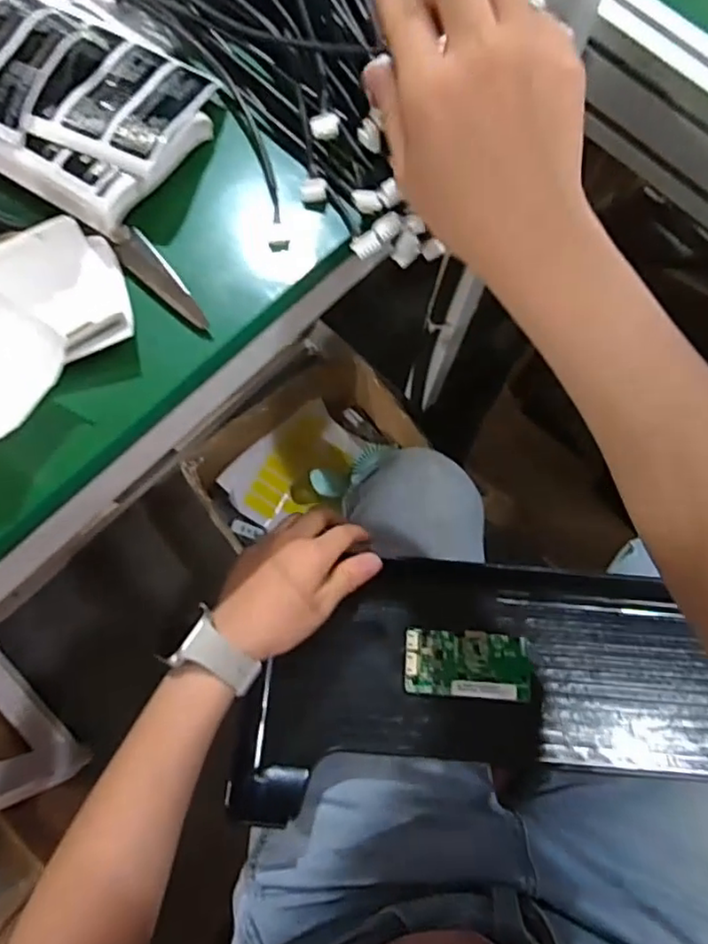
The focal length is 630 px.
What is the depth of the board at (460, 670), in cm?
48.4
